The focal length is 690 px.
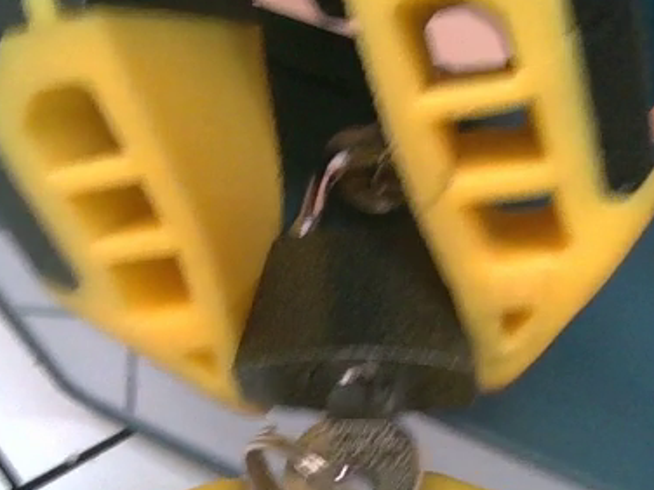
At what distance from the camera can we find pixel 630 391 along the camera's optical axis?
10.3 cm

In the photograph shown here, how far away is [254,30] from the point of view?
109 mm

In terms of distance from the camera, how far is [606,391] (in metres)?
0.10

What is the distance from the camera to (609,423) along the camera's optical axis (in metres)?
0.10

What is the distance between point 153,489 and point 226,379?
6.54 inches

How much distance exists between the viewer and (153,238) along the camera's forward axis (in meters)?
0.08

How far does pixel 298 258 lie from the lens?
100mm

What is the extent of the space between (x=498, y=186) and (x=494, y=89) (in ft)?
0.04

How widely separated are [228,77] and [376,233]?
0.100 feet

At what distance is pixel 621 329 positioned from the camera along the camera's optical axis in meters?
0.11

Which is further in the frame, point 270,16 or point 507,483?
point 270,16

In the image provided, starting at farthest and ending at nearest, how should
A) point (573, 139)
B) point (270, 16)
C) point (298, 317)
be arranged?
1. point (270, 16)
2. point (298, 317)
3. point (573, 139)

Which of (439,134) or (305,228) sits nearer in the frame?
(439,134)

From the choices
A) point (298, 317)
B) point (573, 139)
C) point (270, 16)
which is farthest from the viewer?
point (270, 16)

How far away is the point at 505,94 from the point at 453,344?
1.30 inches

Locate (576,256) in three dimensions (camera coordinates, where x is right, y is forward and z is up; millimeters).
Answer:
(28, 78, -1)

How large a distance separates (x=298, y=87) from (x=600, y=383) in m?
0.08

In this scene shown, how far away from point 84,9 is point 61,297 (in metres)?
0.04

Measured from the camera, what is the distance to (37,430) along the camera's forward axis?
0.23 m

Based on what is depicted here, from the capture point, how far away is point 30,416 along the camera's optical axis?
0.778 feet

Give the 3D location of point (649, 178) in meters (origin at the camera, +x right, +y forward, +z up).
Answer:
(0.033, 0.072, 0.007)

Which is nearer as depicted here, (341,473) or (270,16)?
(341,473)

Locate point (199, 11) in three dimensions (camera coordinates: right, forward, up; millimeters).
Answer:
(-17, 91, 31)
